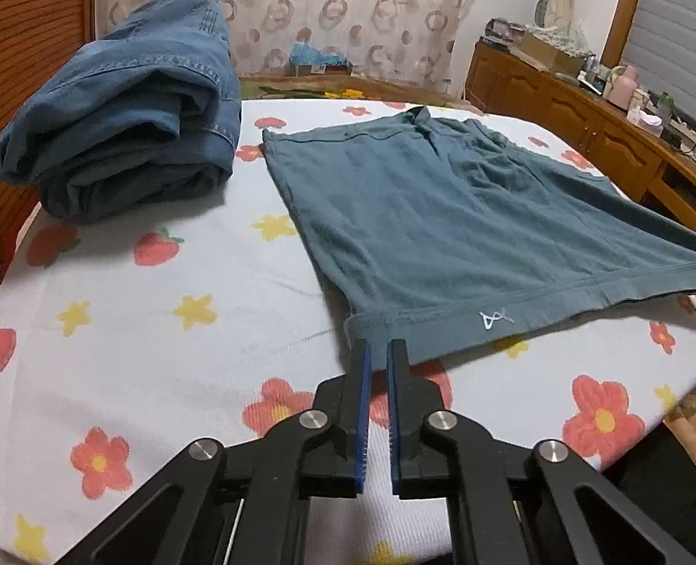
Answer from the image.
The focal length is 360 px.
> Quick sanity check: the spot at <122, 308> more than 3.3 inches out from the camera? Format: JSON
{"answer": true}
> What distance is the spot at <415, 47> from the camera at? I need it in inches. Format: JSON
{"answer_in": 71.9}
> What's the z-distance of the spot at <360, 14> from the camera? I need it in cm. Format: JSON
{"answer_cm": 165.6}
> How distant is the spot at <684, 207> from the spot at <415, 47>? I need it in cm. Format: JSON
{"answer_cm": 174.3}
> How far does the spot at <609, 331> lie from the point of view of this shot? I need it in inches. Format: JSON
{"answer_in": 8.1}
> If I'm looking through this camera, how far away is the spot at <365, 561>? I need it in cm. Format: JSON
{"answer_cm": 10.8}
